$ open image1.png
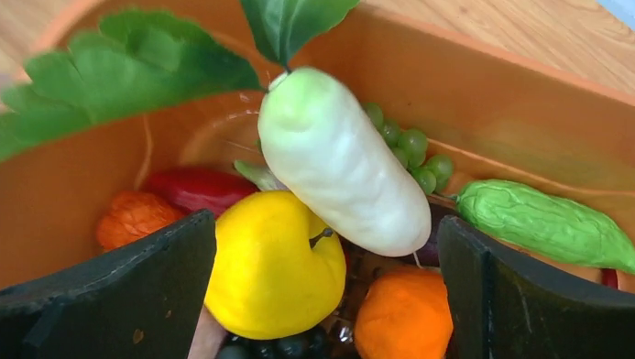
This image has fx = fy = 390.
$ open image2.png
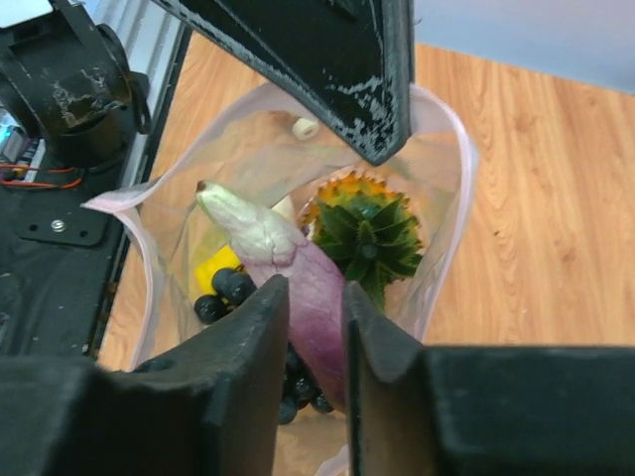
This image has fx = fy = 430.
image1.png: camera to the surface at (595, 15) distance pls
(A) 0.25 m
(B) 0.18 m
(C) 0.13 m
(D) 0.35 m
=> D
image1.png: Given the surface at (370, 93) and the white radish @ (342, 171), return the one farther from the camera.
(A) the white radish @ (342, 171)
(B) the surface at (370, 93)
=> B
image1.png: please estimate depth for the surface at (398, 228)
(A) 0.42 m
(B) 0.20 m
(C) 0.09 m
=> B
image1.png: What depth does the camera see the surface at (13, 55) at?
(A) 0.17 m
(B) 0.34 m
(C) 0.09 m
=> B
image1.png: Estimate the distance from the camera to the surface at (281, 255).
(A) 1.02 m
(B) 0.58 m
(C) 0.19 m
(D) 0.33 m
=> C
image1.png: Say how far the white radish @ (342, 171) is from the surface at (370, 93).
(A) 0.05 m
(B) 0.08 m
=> B
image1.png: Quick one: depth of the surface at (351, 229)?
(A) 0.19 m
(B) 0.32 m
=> A
